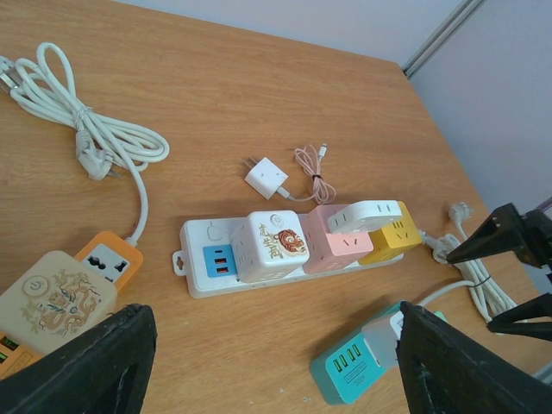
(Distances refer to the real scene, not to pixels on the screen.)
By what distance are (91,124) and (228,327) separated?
0.868 feet

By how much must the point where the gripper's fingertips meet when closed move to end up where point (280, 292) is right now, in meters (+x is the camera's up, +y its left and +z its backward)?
(-0.070, -0.008, -0.300)

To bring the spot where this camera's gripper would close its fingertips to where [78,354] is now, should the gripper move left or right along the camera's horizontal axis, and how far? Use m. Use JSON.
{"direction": "left", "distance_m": 0.039}

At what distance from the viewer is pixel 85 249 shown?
0.984 ft

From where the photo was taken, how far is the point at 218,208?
16.38 inches

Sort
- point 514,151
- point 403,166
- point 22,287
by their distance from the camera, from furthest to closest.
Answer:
point 514,151 > point 403,166 > point 22,287

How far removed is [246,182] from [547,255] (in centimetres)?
34.0

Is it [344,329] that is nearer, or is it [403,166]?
[344,329]

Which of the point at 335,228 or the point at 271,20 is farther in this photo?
the point at 271,20

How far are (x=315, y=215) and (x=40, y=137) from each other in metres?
0.310

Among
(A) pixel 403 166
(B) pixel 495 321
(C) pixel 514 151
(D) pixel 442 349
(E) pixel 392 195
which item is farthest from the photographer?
(C) pixel 514 151

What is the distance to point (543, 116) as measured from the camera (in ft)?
2.112

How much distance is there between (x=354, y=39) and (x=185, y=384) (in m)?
0.740

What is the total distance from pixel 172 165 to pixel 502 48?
722 mm

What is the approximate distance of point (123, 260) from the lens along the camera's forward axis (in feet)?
1.015

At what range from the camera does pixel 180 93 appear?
18.98 inches

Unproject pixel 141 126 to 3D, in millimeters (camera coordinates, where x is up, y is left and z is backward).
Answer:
(99, 167, -426)

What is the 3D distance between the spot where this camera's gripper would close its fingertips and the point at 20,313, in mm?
197

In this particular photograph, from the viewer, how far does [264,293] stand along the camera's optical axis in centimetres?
38.7

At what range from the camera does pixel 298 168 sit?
0.511m

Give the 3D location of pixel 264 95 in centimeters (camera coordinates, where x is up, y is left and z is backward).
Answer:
(18.2, 1.5, -56.1)

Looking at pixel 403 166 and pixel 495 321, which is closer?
pixel 495 321

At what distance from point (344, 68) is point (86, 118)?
1.780 feet

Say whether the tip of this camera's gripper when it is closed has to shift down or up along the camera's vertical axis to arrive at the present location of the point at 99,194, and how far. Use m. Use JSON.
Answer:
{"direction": "up", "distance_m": 0.044}

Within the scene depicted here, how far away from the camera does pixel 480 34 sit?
733 millimetres

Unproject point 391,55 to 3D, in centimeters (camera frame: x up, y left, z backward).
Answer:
(36.9, -29.2, -83.0)

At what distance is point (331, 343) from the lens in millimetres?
391
